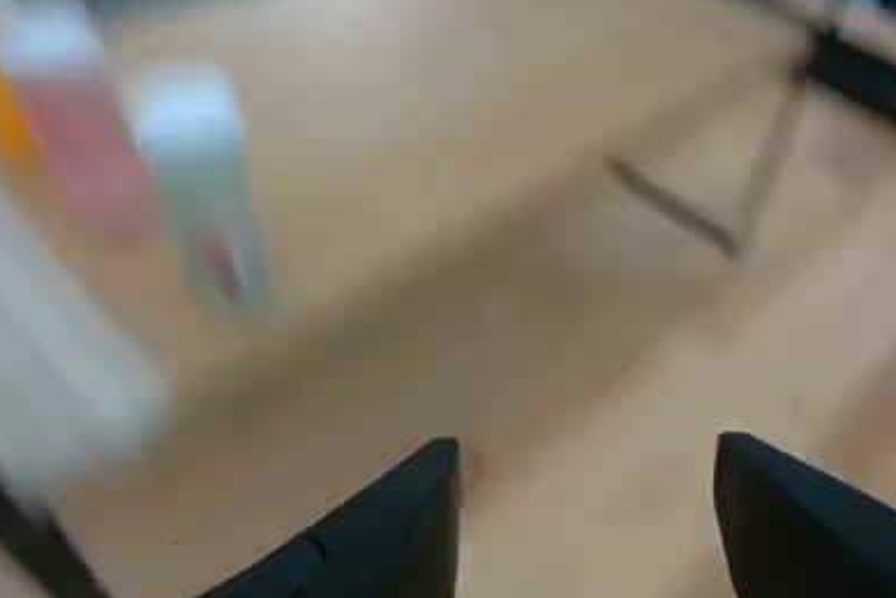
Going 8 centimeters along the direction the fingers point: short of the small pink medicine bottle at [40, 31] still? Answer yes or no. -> yes
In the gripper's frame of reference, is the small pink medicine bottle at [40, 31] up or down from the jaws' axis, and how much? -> 6.5 centimeters up
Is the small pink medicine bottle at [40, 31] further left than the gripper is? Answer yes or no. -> yes
